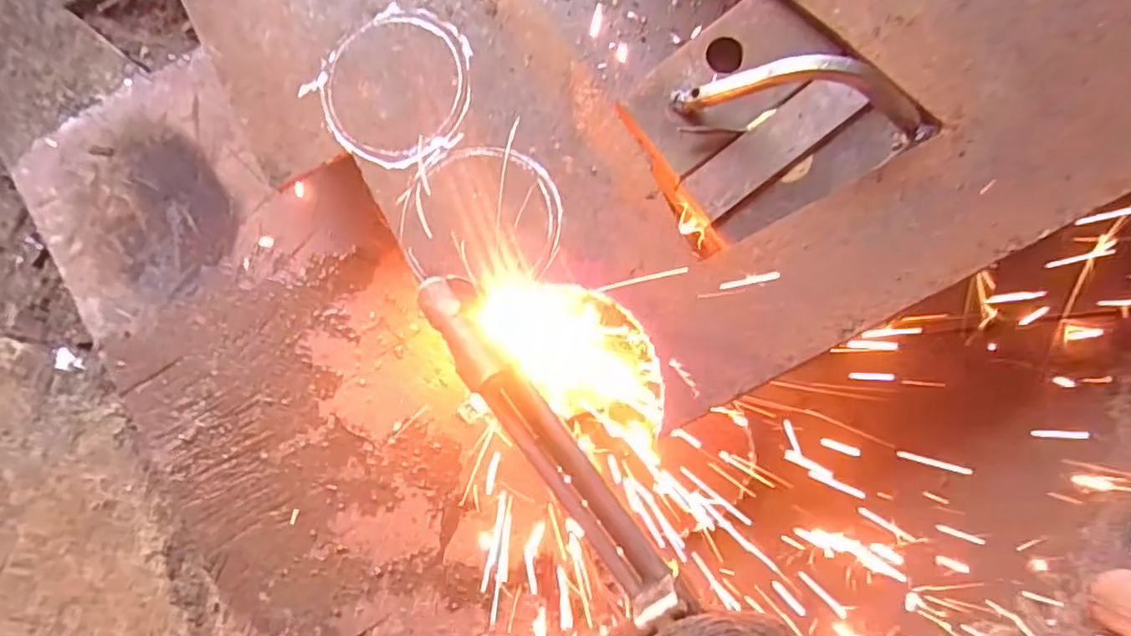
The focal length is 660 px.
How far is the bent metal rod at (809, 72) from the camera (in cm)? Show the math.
Edge pixels: (670, 99), (934, 128)
Real size ≈ 13.4 cm
Size in the image = √((934 - 670)² + (128 - 99)²) = 266 px
Distance = focal length · real size / size in the image = 660 · 13.4 / 266 = 33.2 cm
